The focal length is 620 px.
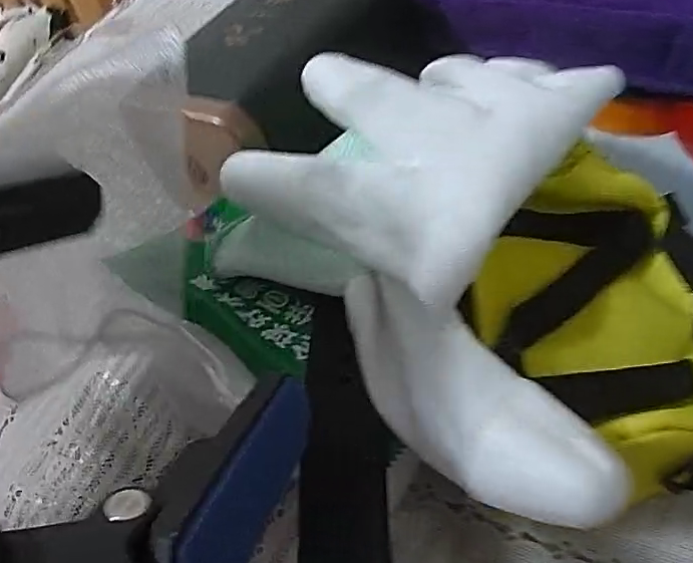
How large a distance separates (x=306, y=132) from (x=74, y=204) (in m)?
0.099

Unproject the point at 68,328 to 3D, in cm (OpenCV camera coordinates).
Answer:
(-10.0, 1.8, 20.3)

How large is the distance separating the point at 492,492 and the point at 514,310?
4.6 cm

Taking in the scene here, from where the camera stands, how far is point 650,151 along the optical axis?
8.70 inches

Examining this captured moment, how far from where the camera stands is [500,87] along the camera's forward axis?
0.513ft

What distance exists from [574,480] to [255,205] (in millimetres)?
111

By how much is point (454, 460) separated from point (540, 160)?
75 mm

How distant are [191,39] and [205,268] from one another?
0.396 feet

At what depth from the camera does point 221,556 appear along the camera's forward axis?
8.2 centimetres

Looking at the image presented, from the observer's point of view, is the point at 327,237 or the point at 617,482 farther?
the point at 327,237

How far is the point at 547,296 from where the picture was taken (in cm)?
14.3

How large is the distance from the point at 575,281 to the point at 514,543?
0.074 meters

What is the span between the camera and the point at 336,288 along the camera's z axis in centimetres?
16.7

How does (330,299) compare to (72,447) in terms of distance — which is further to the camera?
(72,447)

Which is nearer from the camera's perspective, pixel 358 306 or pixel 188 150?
pixel 358 306

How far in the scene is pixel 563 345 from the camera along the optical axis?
143 mm

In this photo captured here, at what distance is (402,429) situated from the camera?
13.8cm

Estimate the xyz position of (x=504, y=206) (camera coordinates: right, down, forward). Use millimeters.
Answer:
(37, -17, 139)

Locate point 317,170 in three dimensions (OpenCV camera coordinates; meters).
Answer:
(-0.008, -0.028, 0.158)

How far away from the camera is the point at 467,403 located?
0.123m

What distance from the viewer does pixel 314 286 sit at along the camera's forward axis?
0.562ft

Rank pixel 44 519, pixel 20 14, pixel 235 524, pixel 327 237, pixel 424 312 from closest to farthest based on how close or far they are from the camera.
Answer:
1. pixel 235 524
2. pixel 424 312
3. pixel 327 237
4. pixel 44 519
5. pixel 20 14

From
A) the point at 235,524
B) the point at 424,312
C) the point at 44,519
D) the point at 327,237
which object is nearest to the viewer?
the point at 235,524
